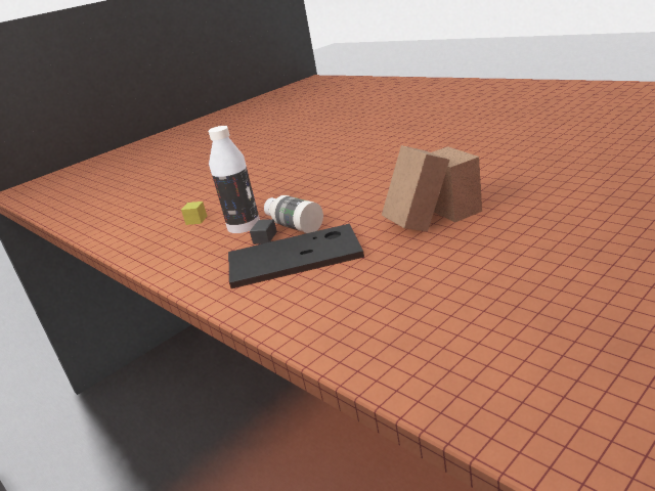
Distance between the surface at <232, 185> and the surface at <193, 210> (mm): 128 mm
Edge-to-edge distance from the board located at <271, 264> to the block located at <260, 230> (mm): 16 mm
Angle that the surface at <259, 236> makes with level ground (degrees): 90°
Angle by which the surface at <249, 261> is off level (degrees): 0°
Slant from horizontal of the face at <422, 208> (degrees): 90°
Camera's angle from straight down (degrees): 63°
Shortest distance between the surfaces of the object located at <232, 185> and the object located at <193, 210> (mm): 62 mm
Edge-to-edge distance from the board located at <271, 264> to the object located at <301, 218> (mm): 8 mm
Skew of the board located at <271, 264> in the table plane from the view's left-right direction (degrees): 10°
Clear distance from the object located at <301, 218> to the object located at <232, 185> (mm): 14 mm
